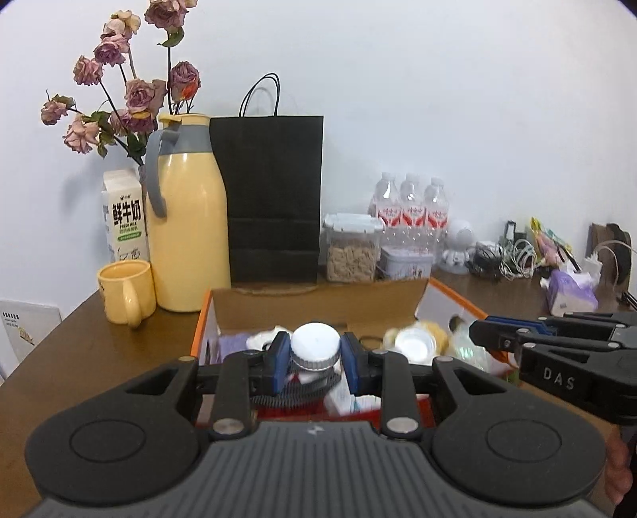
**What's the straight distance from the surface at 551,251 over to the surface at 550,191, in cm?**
21.0 centimeters

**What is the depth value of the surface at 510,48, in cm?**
55.8 centimeters

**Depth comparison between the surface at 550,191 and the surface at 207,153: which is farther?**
the surface at 550,191

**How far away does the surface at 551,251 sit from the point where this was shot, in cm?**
68.0 centimeters

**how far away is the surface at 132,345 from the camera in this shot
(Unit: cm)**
34.8 centimeters

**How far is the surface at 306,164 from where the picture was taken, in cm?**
53.7 centimeters

